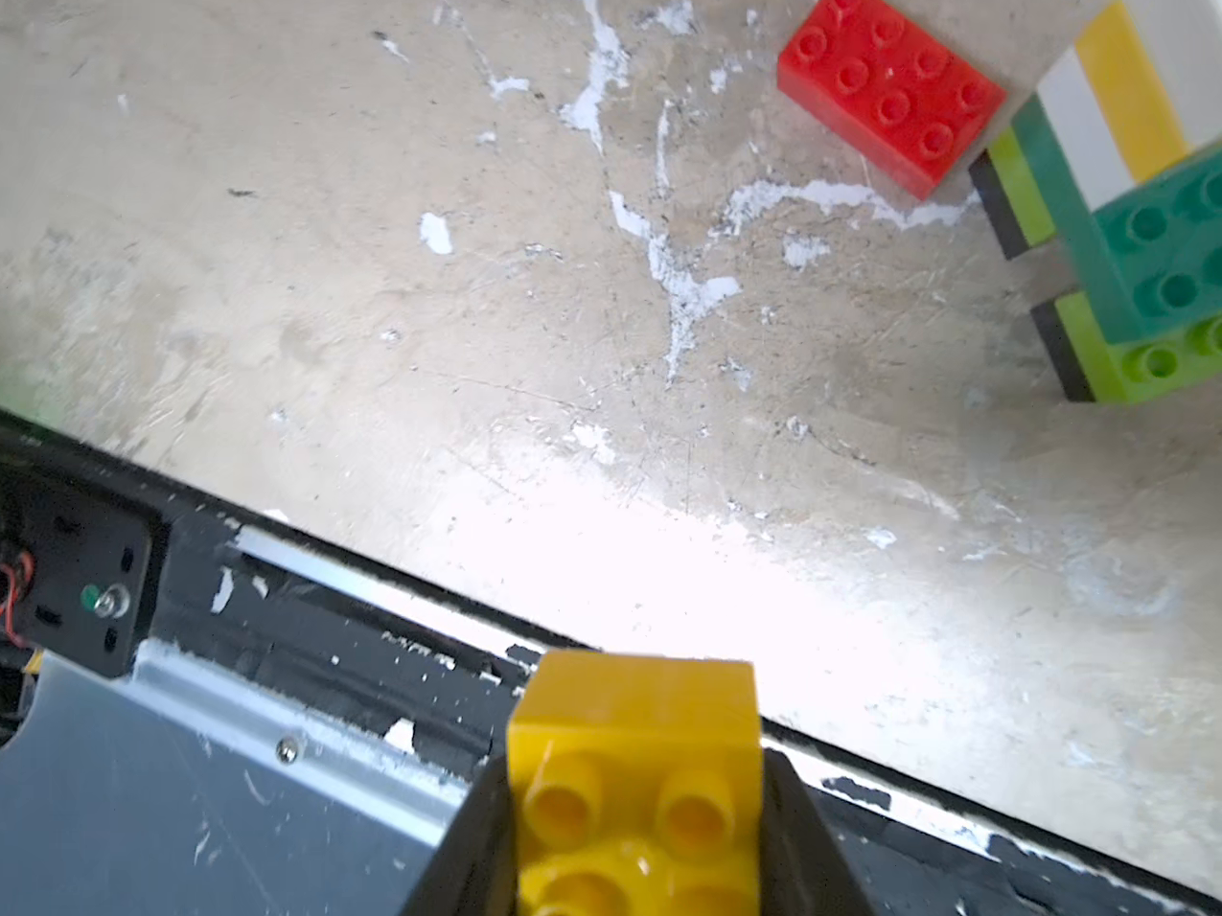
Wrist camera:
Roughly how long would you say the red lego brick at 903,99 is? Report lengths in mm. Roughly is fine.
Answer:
~62 millimeters
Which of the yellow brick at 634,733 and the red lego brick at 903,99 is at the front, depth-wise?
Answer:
the yellow brick
